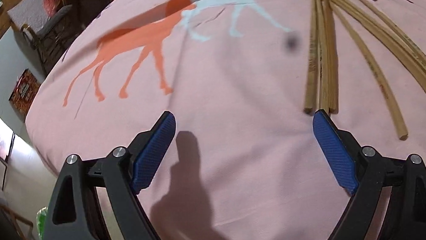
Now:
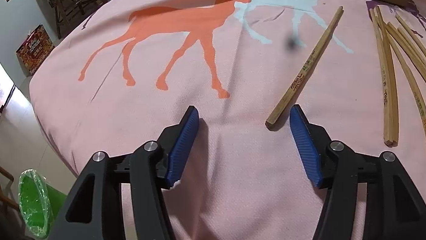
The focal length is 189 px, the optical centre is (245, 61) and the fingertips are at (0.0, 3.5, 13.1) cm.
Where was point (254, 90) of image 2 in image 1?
[193, 82]
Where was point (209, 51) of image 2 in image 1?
[159, 58]
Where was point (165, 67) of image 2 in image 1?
[125, 80]
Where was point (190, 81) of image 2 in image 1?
[144, 86]
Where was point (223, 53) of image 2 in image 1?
[169, 58]
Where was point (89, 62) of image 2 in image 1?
[70, 89]
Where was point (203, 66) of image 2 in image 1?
[154, 72]
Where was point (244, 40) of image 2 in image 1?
[187, 43]
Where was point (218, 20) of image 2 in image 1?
[167, 31]
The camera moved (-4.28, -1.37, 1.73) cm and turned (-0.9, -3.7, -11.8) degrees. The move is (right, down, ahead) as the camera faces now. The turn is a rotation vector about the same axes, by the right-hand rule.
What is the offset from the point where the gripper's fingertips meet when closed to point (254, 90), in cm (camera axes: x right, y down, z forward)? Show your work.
Same point in image 1: (193, 82)
Lens distortion: small
Corrected for the turn = (193, 82) rotated by (0.9, 3.7, 11.8) degrees = (203, 69)
Disparity in x = 203 − 254 = -51 px
Pixels from centre = 203 − 245 = -42 px
Depth = (focal length × move right − pixels from centre × move ahead) ÷ disparity = (189 × (-4.28) − (-42) × 1.73) ÷ (-51) = (-808.92 − (-72.66)) ÷ (-51) = -736.26 ÷ (-51) = 14.4 cm
Right of the camera = (x − centre x) × depth ÷ focal length = (254 − 245) × 14.4 ÷ 189 = 0.7 cm
Down from the camera = (y − centre y) × depth ÷ focal length = (90 − 61) × 14.4 ÷ 189 = 2.2 cm
Offset = (right, down, depth) − fingertips = (0.7, 2.2, 14.4) − (0.0, 3.5, 13.1) = (0.7, -1.3, 1.3) cm
Would the fingertips close on that exact spot? no
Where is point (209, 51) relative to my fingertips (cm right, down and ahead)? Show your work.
Same point in image 1: (159, 58)
Lens distortion: too large to triangulate
Depth ≈ 17.3 cm
Right of the camera = (x − centre x) × depth ÷ focal length = (209 − 245) × 17.3 ÷ 189 = -3.3 cm
Down from the camera = (y − centre y) × depth ÷ focal length = (51 − 61) × 17.3 ÷ 189 = -0.9 cm
Offset = (right, down, depth) − fingertips = (-3.3, -0.9, 17.3) − (0.0, 3.5, 13.1) = (-3.3, -4.4, 4.2) cm
Would the fingertips close on that exact spot? no
